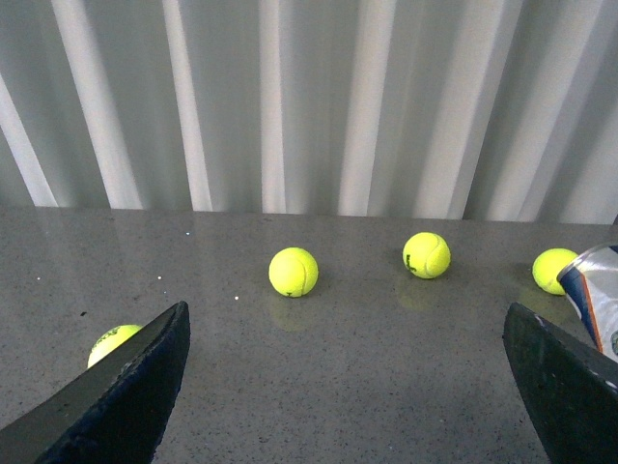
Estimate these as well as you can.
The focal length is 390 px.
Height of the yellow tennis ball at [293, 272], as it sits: 6.3 cm
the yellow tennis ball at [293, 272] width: 6.6 cm
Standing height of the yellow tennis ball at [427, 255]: 6.2 cm
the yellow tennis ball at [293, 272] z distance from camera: 50.3 cm
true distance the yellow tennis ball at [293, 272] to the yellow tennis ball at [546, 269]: 36.1 cm
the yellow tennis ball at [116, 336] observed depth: 37.9 cm
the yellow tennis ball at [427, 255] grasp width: 6.5 cm
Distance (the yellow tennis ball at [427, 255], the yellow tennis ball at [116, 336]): 40.7 cm
